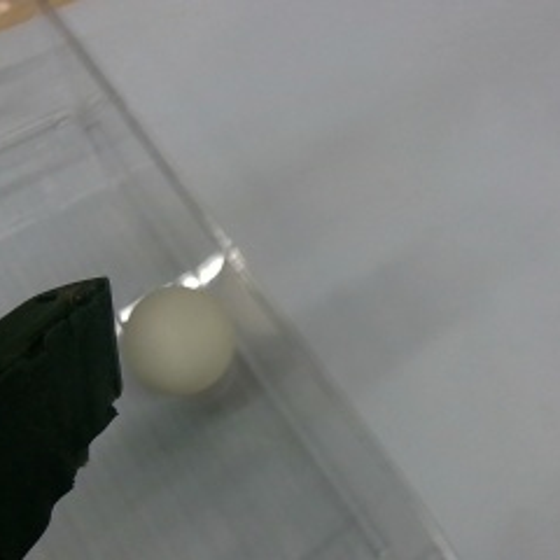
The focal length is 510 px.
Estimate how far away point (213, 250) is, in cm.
22.3
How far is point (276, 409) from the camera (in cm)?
20.4
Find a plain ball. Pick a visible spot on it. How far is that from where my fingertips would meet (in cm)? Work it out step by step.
Where the fingertips would meet: at (365, 309), depth ~ 11.2 cm
Plain ball: at (178, 339), depth ~ 16.7 cm
Forward = object depth - fingertip depth = 16.7 - 11.2 = 5.5 cm
Right of the fingertips ~ -5.7 cm
Down from the fingertips ~ 1.3 cm
Total distance = sqrt(forward**2 + right**2 + down**2) = sqrt(5.5**2 + (-5.7)**2 + 1.3**2) = 8.0 cm
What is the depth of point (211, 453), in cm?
19.5
